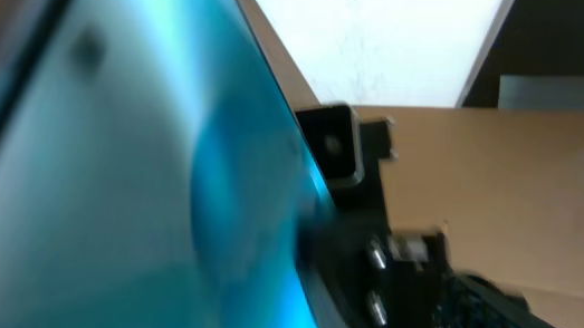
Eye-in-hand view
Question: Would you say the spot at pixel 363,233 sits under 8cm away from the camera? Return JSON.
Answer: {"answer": false}

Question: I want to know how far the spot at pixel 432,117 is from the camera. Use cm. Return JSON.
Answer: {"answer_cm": 97.2}

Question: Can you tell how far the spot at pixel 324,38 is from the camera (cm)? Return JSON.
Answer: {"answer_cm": 68.7}

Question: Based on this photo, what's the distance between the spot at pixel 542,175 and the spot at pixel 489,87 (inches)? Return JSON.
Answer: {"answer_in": 9.5}

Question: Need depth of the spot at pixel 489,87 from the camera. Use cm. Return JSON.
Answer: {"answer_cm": 91.6}

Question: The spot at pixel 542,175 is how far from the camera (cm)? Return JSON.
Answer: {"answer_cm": 86.0}

